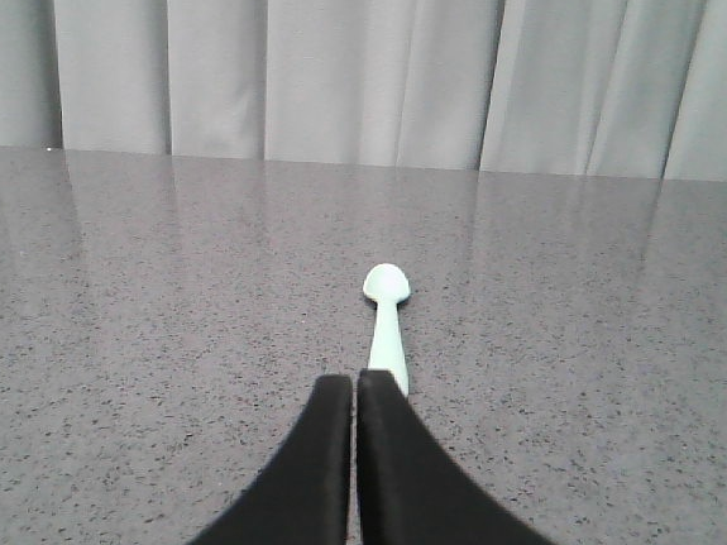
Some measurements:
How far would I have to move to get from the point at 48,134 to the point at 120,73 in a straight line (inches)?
5.4 inches.
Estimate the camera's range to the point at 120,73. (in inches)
29.6 inches.
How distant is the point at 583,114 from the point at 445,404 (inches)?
22.1 inches.
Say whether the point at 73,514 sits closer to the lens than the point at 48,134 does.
Yes.
